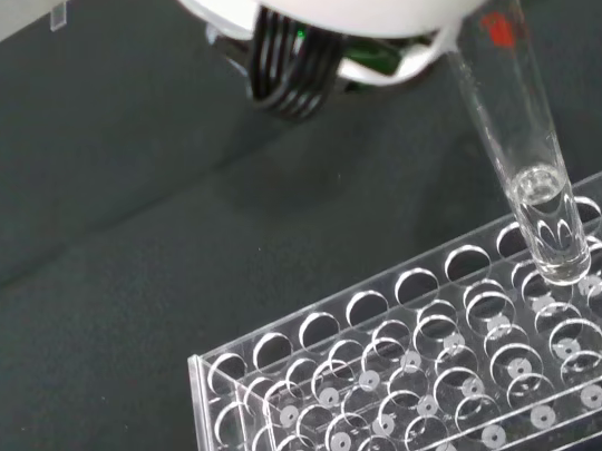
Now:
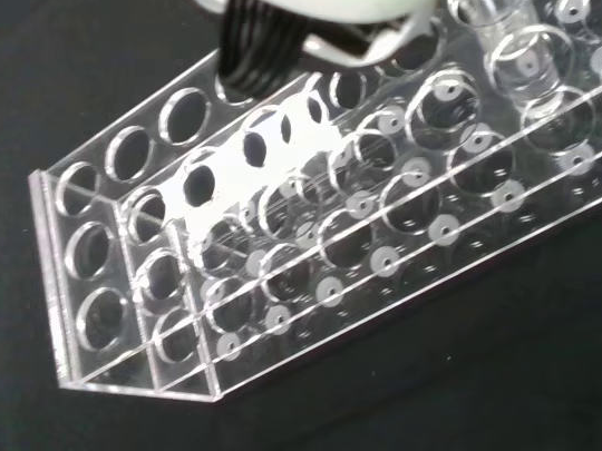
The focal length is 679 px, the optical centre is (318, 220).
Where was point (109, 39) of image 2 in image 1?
[221, 239]
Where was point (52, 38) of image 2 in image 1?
[171, 230]
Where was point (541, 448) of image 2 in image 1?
out of view
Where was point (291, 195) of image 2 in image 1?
[372, 391]
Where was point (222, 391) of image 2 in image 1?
out of view
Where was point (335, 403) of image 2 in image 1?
out of view
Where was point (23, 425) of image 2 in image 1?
out of view
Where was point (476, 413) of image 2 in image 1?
out of view
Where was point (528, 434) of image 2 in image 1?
out of view
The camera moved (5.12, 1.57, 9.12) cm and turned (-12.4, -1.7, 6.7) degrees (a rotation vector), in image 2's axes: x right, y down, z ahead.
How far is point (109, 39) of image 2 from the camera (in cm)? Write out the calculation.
Match in image 1: (221, 239)
Lens distortion: small
With the camera's turn undone = (221, 239) rotated by (12.4, 1.7, -6.7) degrees = (234, 101)
Shift in x = 234 - 109 = 125 px
Pixels from centre = 234 - 318 = -84 px
Depth = (focal length * move right - pixels from centre * move ahead) / shift = (679 * 5.12 - (-84) * 9.12) / 125 = (3476.48 - (-766.08)) / 125 = 4242.56 / 125 = 33.9 cm
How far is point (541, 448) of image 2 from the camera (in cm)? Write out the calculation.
Match in image 1: out of view, so can't triangulate
Depth by eye ~ 20.0 cm
